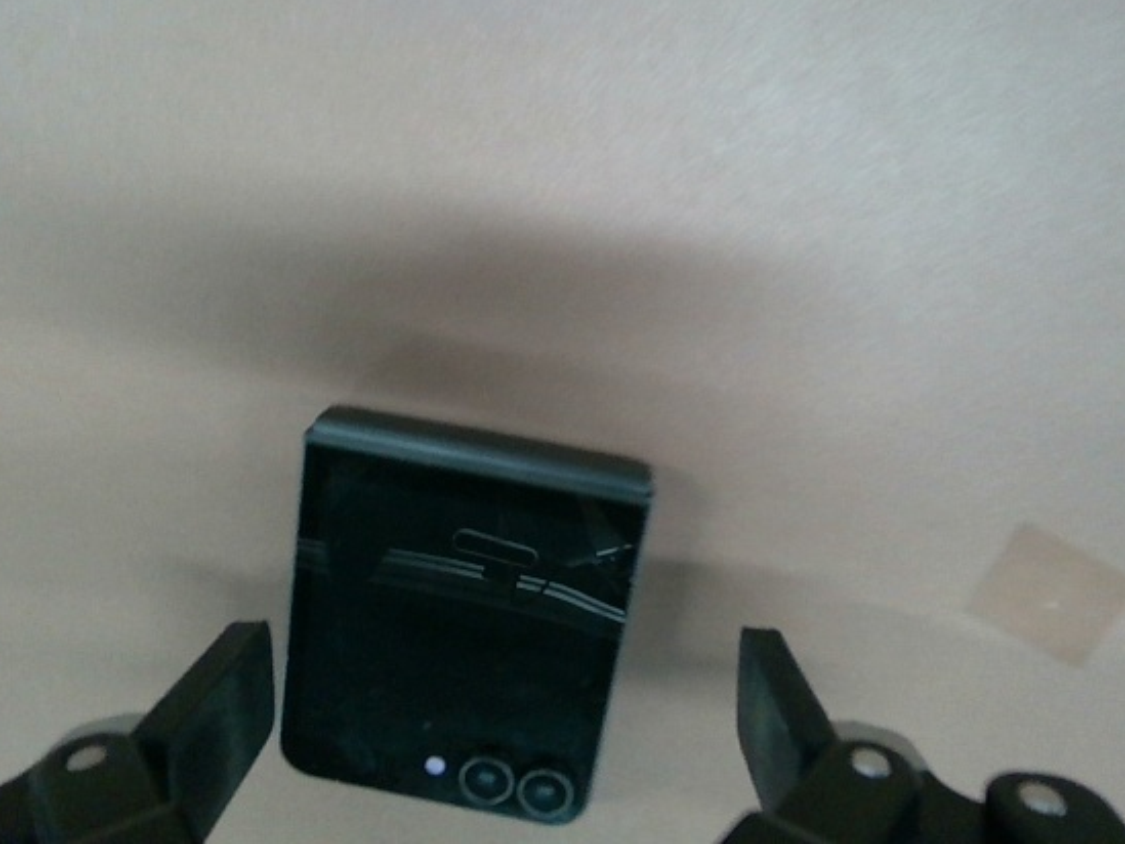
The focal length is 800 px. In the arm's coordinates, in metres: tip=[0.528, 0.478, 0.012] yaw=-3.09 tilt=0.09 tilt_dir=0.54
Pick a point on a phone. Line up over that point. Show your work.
Phone: pixel (466, 558)
Where the gripper would land: (513, 641)
Gap right in the image ≈ -0.009 m
Gap up in the image ≈ 0.018 m
Image right, in the arm's axes = (cos(yaw), sin(yaw)) = (cos(-3.09), sin(-3.09)) = (-0.999, -0.052)
Image up, in the arm's axes = (-sin(yaw), cos(yaw)) = (0.052, -0.999)
Move = gap right · image right + gap up · image up = -0.009 · (-0.999, -0.052) + 0.018 · (0.052, -0.999) = (0.010, -0.018) m
Target = tip + move = (0.528, 0.478) + (0.010, -0.018) = (0.538, 0.460) m
Length of the move = √(0.010² + (-0.018)²) = 0.021 m
Lined up already (within 0.02 m)? 0.021 ≥ 0.02, so no
